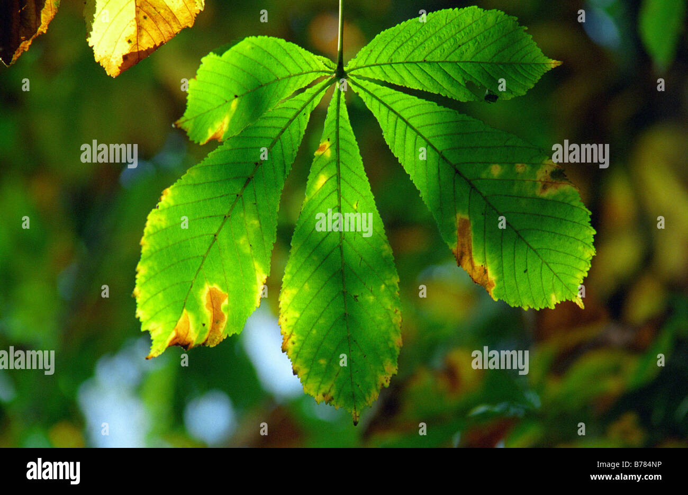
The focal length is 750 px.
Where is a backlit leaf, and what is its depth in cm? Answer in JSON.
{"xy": [340, 280], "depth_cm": 38.7}
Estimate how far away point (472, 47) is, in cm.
37.9
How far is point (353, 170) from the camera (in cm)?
38.8
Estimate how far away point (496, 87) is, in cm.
37.1
